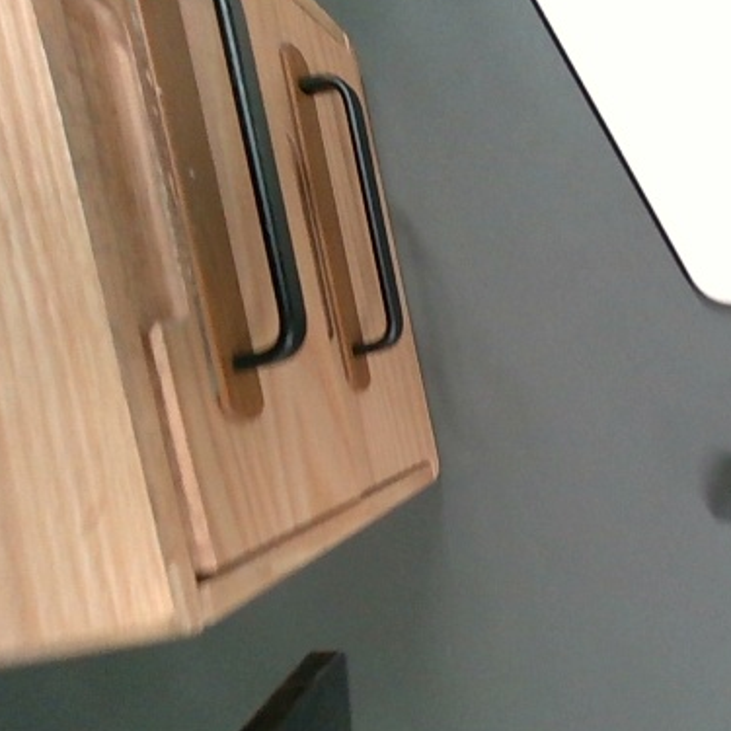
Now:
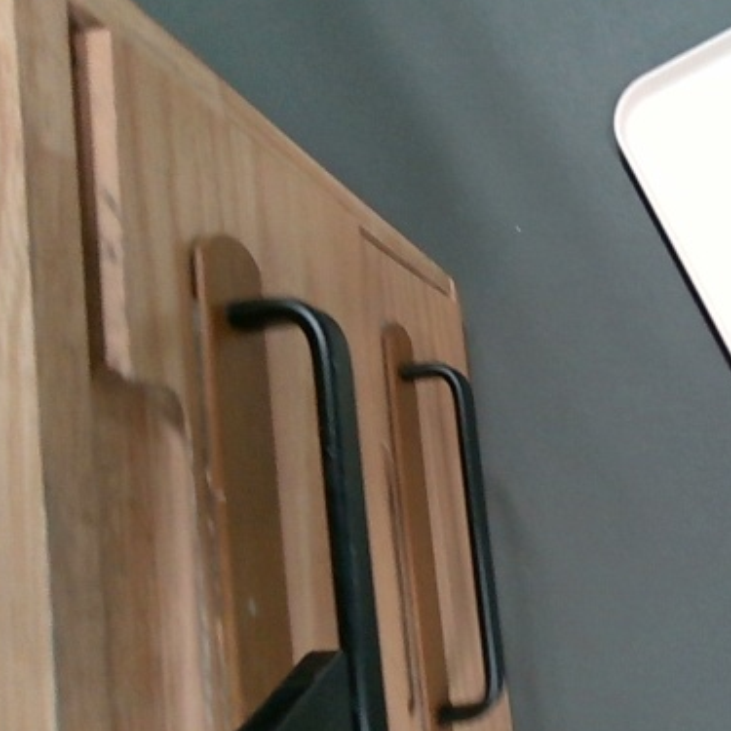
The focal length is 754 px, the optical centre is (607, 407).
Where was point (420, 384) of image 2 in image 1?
[318, 98]
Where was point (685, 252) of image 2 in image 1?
[545, 1]
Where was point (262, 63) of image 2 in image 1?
out of view
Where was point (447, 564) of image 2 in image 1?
[353, 241]
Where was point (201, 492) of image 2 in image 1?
[146, 91]
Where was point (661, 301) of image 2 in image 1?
[528, 46]
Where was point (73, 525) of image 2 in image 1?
[61, 67]
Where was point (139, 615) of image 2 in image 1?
[114, 154]
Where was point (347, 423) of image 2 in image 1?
[248, 52]
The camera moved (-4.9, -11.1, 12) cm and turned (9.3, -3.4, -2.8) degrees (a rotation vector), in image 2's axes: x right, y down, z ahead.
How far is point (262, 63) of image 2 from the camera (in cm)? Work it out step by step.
In image 1: out of view, so can't triangulate
Estimated depth ≈ 52.7 cm
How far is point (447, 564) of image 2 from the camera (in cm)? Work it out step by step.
In image 1: (353, 241)
Lens distortion: small
Without the rotation = (353, 241) rotated by (-9.3, 3.4, 2.8) degrees = (412, 357)
Disparity in y = 357 - 564 = -207 px
Pixels from centre = 357 - 407 = -50 px
Depth = (focal length · move down - pixels from centre · move ahead) / disparity = (754 · (-11.1) - (-50) · 12) / (-207) = (-8369.4 - (-600)) / (-207) = -7769.4 / (-207) = 37.5 cm
